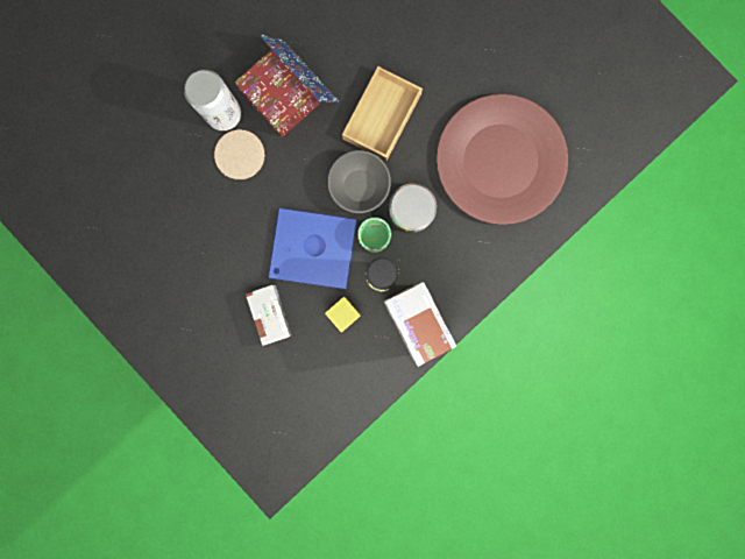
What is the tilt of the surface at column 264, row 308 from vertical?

90 deg.

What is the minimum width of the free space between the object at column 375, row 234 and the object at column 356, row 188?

1.4 centimetres.

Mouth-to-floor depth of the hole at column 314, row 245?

1.0 centimetres.

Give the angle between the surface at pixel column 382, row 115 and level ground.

0 deg.

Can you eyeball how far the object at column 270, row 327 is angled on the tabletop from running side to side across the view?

71 deg.

